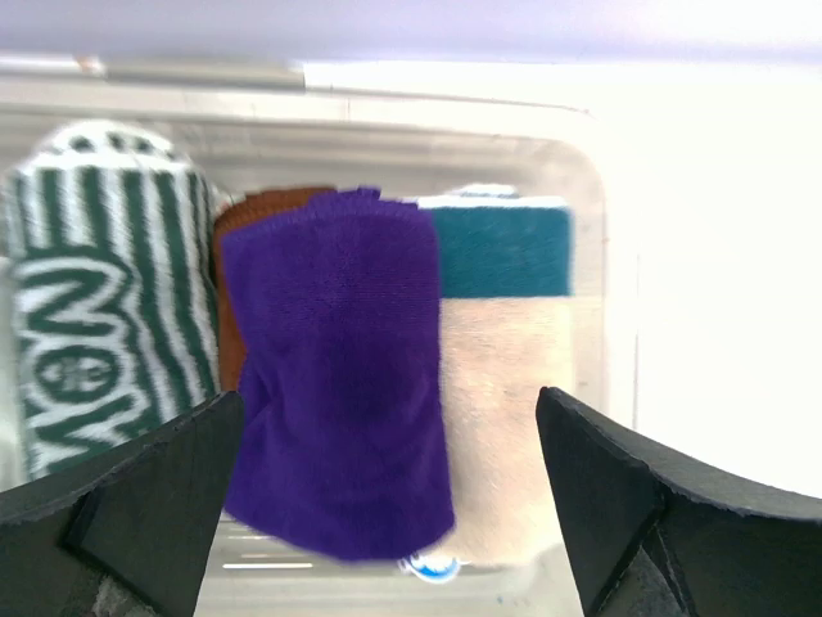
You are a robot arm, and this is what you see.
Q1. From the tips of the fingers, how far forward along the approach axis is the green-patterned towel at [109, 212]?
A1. About 11.4 cm.

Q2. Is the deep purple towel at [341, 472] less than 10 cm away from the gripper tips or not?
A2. Yes.

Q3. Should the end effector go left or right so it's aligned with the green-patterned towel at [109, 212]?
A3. Left.

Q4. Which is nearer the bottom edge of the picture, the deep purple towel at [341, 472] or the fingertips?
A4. The deep purple towel at [341, 472].

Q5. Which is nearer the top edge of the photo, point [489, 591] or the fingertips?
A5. The fingertips.

